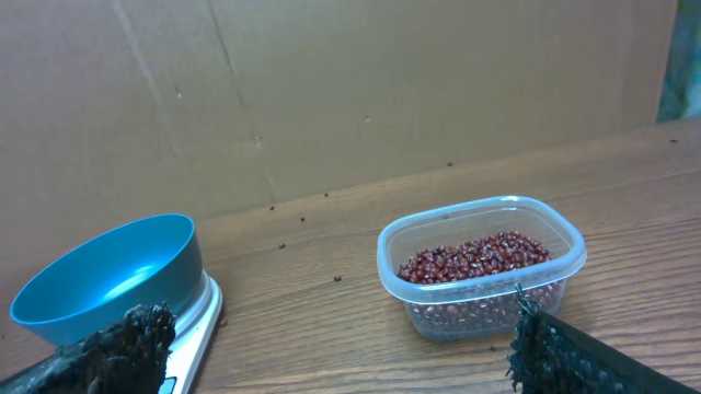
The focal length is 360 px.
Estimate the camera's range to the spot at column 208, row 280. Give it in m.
0.403 metres
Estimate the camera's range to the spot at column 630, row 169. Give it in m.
0.476 metres
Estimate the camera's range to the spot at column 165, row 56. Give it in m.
0.551 metres
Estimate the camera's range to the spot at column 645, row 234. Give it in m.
0.359 metres
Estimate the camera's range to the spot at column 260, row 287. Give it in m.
0.429 metres
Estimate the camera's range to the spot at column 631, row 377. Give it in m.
0.062 metres
